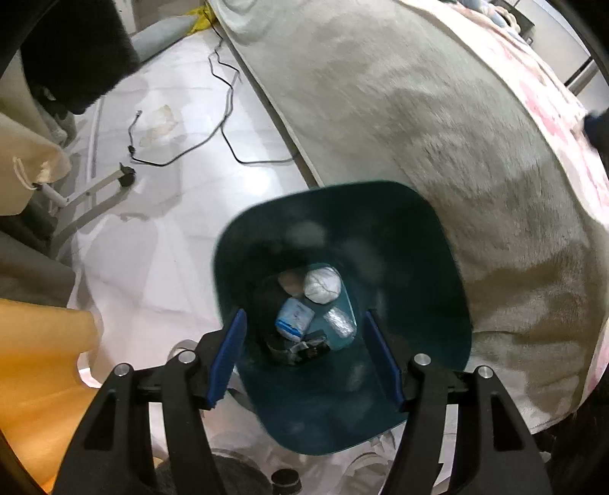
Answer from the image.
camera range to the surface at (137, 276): 403 mm.
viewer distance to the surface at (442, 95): 142 mm.
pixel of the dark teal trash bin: (426, 236)
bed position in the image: (437, 114)
